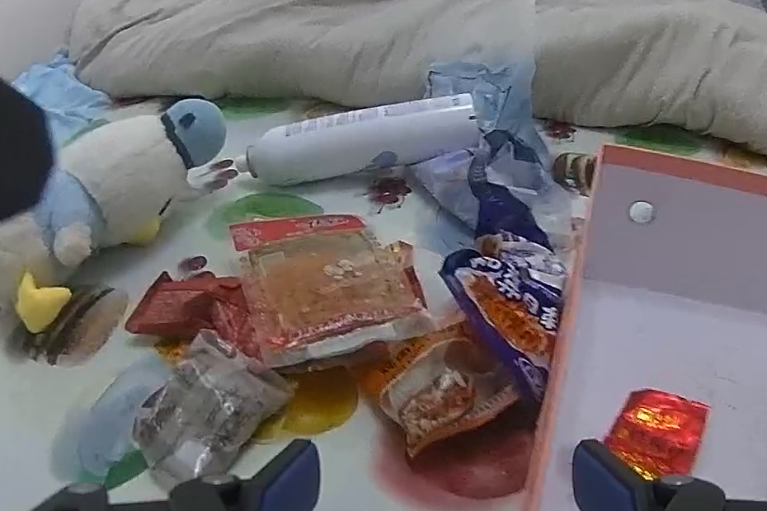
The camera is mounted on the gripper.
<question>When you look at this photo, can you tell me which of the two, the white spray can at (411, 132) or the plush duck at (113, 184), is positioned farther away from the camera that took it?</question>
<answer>the white spray can</answer>
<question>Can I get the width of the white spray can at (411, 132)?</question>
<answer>roughly 5.6 cm</answer>
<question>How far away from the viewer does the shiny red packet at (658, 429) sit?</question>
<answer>roughly 34.7 cm</answer>
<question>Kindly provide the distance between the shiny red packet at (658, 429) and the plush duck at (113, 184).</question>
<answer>roughly 43.6 cm</answer>
